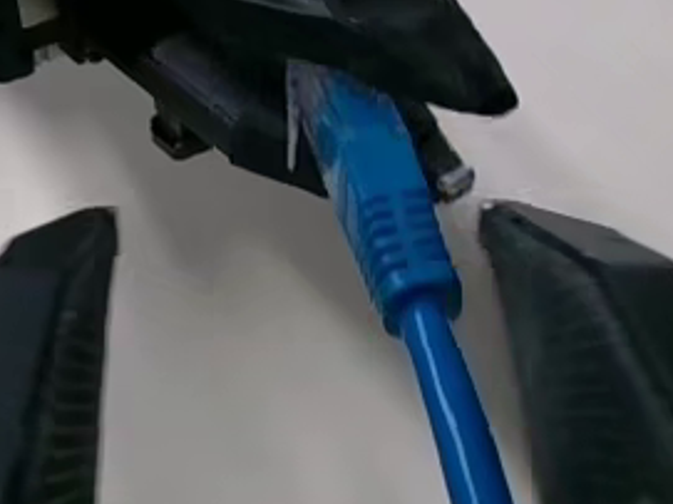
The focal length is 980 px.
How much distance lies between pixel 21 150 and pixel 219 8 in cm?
15.1

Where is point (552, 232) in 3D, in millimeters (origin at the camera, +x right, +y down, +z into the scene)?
(19, -2, 93)

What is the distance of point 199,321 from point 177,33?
81 mm

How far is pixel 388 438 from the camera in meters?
0.190

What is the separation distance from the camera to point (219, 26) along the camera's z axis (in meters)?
0.127

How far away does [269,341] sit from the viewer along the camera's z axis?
207 mm

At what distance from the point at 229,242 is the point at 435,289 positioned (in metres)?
0.118

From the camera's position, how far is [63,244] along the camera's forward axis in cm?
8.6

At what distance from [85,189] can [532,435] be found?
0.174m

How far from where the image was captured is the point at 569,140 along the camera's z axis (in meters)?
0.221

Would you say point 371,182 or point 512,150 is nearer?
point 371,182

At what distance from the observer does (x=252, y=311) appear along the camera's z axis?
0.212 metres

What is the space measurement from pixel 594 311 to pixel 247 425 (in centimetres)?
12.8

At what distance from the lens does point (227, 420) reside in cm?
19.9

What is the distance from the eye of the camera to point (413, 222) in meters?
0.114

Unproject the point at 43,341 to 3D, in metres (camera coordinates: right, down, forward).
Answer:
(-0.021, 0.007, 0.070)

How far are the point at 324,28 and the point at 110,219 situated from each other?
3.6 centimetres

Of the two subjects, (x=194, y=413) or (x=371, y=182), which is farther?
(x=194, y=413)

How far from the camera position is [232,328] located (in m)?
0.211

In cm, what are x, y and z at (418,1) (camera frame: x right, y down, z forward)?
(1.0, -3.1, 12.0)
